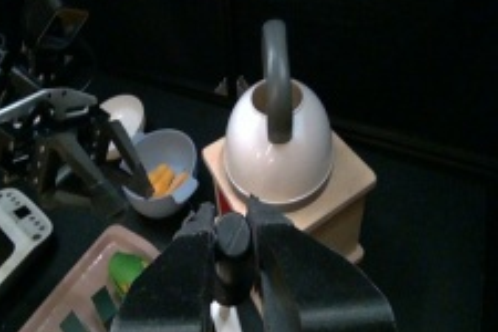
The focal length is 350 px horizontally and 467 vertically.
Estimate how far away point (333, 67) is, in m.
0.543
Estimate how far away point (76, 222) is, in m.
0.563
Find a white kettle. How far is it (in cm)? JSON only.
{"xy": [277, 142], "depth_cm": 33.7}
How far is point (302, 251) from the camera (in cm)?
9.8
